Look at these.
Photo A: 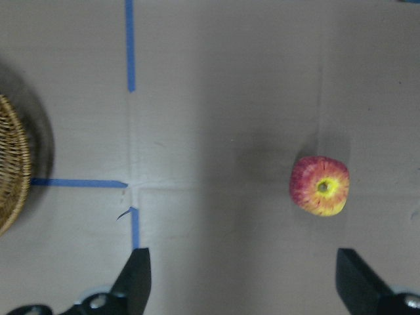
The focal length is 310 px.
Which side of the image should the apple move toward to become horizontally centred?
Left
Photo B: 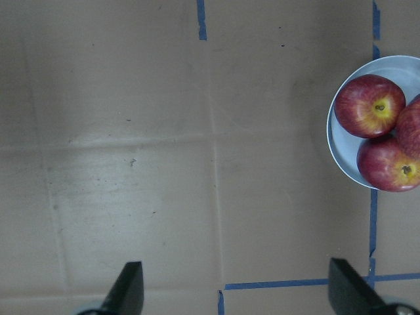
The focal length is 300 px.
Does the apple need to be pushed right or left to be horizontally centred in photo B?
Left
